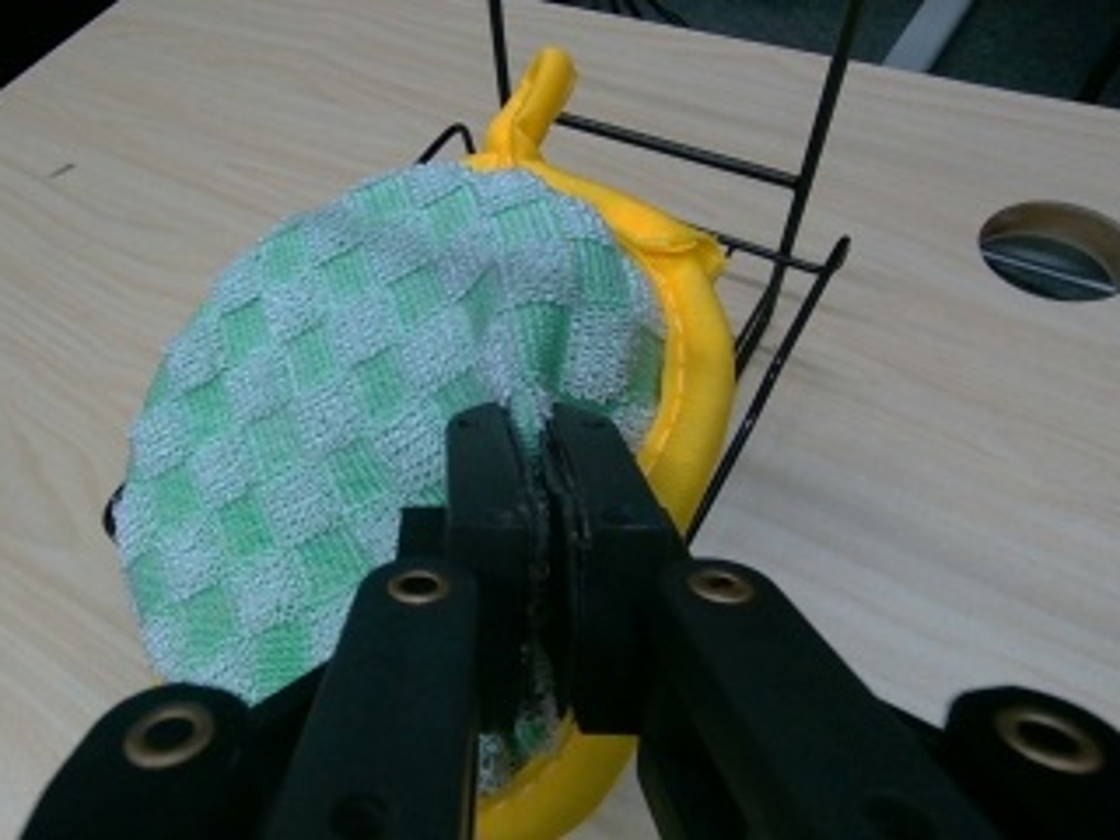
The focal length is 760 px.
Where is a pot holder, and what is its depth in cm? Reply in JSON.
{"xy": [386, 400], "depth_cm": 11.7}
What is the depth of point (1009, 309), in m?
0.263
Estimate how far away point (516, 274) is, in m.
0.113
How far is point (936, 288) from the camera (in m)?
0.273
